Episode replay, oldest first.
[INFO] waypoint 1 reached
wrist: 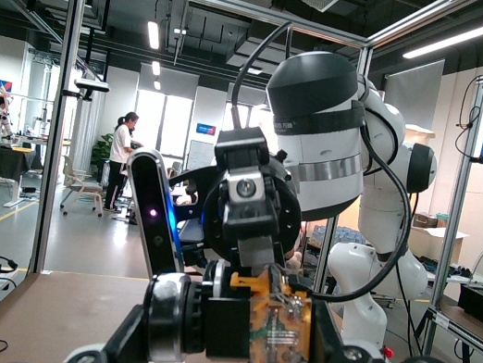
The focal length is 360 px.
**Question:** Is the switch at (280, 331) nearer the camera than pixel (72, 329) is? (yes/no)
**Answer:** Yes.

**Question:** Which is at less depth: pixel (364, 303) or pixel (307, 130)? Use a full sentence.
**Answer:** Looking at pixel (364, 303) and pixel (307, 130), the camera sits closer to pixel (307, 130).

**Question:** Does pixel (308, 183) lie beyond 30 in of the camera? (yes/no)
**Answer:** No.

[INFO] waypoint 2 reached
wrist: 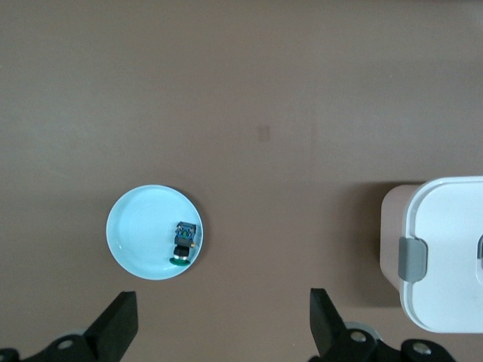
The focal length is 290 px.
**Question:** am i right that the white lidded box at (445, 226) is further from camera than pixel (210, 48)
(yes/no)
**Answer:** No.

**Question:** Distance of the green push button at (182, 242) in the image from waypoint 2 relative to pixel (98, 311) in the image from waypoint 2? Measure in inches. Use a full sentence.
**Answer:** Between pixel (98, 311) in the image from waypoint 2 and the green push button at (182, 242) in the image from waypoint 2, the distance is 9.5 in.

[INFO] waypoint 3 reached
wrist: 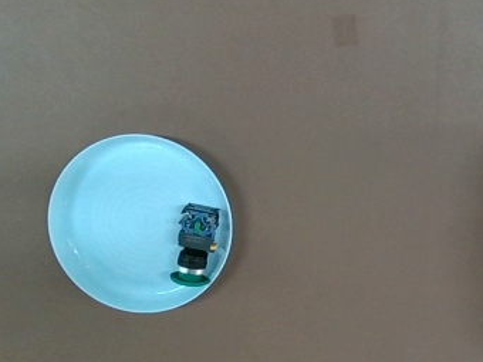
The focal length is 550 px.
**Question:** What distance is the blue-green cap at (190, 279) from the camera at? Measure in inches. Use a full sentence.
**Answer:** As far as I can tell, the blue-green cap at (190, 279) is 22.2 in from the camera.

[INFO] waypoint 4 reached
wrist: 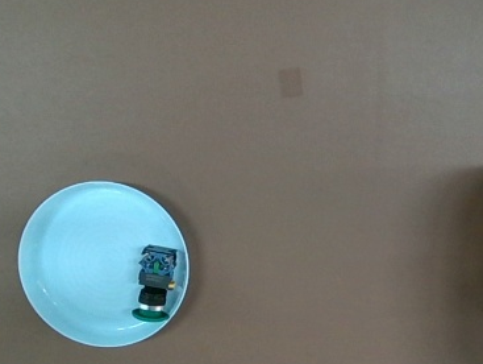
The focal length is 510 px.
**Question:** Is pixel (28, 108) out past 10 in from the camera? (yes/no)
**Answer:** Yes.

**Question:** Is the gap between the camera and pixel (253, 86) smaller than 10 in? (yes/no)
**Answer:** No.

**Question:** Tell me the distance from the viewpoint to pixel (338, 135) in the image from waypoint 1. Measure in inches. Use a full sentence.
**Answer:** Pixel (338, 135) in the image from waypoint 1 is at a depth of 14.1 in.

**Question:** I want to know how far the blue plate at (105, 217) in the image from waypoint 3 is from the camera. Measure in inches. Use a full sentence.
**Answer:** Looking through the camera, the blue plate at (105, 217) in the image from waypoint 3 is about 23.4 in away.

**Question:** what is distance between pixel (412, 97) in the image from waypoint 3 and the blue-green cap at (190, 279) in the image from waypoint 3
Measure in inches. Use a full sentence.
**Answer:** As the crow flies, pixel (412, 97) in the image from waypoint 3 to the blue-green cap at (190, 279) in the image from waypoint 3 is 11.3 in.

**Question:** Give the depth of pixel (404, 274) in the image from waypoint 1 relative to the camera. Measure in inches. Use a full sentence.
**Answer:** The camera is separated from pixel (404, 274) in the image from waypoint 1 by 32.7 in.

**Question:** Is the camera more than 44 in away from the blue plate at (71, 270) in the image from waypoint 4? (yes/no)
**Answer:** No.

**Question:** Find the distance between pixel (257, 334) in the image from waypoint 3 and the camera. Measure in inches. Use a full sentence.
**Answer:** Pixel (257, 334) in the image from waypoint 3 lies at roughly 23.4 in from the camera.

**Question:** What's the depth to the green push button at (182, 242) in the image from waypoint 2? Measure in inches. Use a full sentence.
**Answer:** The green push button at (182, 242) in the image from waypoint 2 sits 21.4 in from the camera.

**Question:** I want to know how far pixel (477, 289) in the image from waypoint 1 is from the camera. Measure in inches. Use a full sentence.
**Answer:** From where the picture was taken, pixel (477, 289) in the image from waypoint 1 is about 71.1 in away.

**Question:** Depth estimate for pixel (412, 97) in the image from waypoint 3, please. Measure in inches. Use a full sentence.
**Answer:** Pixel (412, 97) in the image from waypoint 3 sits 21.0 in from the camera.

